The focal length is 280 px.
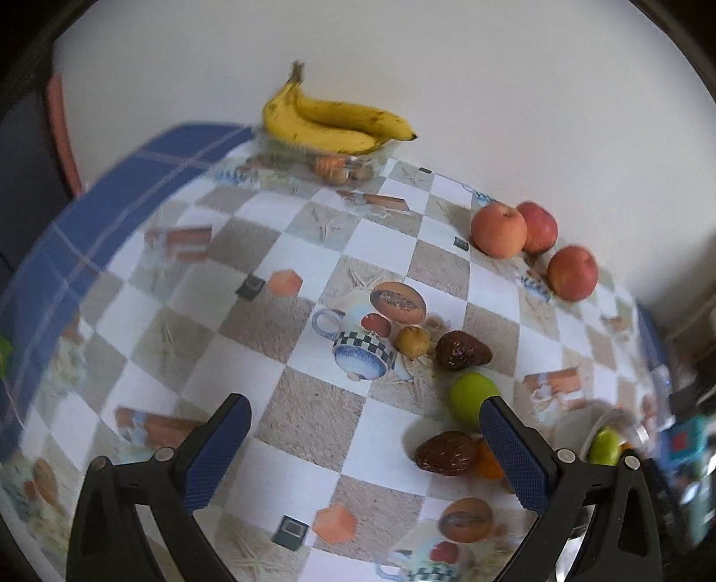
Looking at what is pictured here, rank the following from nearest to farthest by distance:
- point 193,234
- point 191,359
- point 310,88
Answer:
point 191,359 → point 193,234 → point 310,88

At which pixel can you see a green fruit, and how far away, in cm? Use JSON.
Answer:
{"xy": [470, 396], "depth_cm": 18.3}

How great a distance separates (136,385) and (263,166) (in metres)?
0.321

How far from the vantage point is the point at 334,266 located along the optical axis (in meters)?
0.256

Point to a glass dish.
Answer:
(358,157)

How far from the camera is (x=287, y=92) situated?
283mm

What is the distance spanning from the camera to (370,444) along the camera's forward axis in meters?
0.182

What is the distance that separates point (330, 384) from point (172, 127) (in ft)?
2.117

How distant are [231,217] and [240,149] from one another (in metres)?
0.184

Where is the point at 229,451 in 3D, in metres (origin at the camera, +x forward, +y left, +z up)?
(0.083, 0.048, -0.050)

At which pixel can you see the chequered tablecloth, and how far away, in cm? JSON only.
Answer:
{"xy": [313, 417], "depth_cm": 18.5}

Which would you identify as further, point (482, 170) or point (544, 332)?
point (482, 170)

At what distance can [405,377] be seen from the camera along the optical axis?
0.706 feet

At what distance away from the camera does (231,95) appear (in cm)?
35.5

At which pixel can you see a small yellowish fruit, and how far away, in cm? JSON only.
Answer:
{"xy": [413, 341], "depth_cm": 21.0}

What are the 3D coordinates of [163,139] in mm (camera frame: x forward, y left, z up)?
(363, 407, 359)

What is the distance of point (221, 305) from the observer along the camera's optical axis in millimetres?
215

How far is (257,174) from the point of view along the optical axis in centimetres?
31.9

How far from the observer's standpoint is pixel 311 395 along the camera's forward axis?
19.4 centimetres

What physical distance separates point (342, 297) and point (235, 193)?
199mm

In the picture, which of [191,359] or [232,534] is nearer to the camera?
[232,534]
